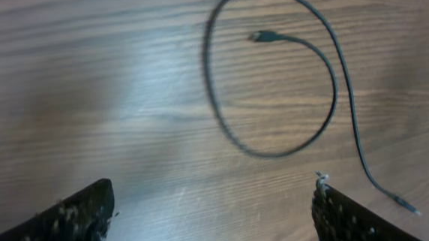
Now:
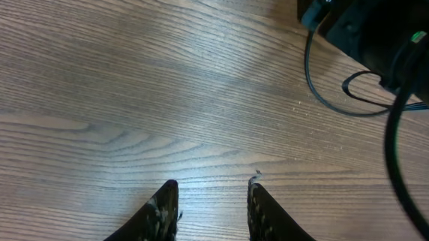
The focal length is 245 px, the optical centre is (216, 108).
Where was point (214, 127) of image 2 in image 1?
out of view
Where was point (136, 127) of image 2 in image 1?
out of view
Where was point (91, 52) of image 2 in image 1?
out of view
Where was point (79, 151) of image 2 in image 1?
out of view
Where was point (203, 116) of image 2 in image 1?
out of view
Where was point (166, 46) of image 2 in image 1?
out of view
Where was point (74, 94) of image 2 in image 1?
out of view
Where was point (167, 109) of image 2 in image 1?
out of view
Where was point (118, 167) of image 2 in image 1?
out of view
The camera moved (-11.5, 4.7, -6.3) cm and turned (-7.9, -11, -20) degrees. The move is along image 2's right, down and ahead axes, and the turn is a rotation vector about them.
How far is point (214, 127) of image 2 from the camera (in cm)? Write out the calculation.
Match in image 1: out of view, so can't triangulate
Depth by eye ~ 30.3 cm
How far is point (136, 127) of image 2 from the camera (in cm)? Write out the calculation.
Match in image 1: out of view, so can't triangulate
Depth by eye ~ 28.8 cm
